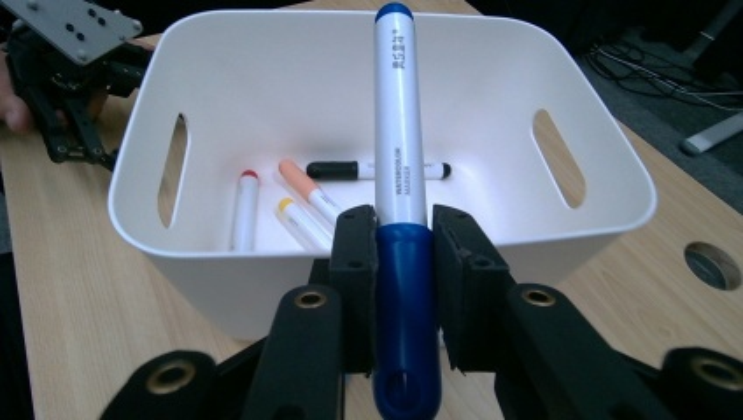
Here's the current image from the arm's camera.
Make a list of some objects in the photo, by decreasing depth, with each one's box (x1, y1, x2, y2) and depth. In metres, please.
black marker: [305, 161, 452, 180], 0.342 m
orange marker: [279, 159, 342, 226], 0.338 m
yellow marker: [279, 198, 333, 250], 0.323 m
red marker: [231, 170, 259, 252], 0.316 m
white plastic bin: [109, 10, 655, 340], 0.292 m

